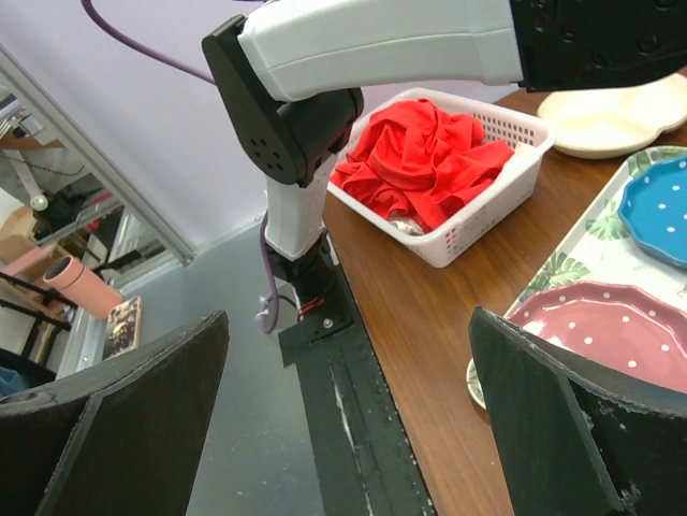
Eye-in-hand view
Would it be wrong to say the part of the basket @ <447, 242> is in the left half of the picture?
yes
To protect a centred gripper from the pink plate @ <614, 325>, on which side should a bumper pad go, right or left?
right
